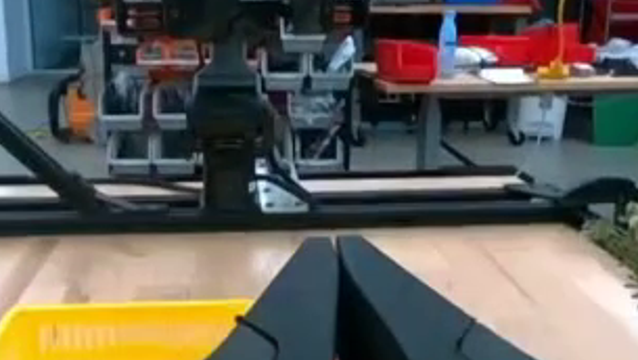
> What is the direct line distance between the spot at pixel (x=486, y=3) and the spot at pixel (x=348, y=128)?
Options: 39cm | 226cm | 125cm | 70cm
226cm
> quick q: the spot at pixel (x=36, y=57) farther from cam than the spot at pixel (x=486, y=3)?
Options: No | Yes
Yes
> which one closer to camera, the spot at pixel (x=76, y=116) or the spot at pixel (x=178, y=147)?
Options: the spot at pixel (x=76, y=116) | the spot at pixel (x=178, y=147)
the spot at pixel (x=178, y=147)
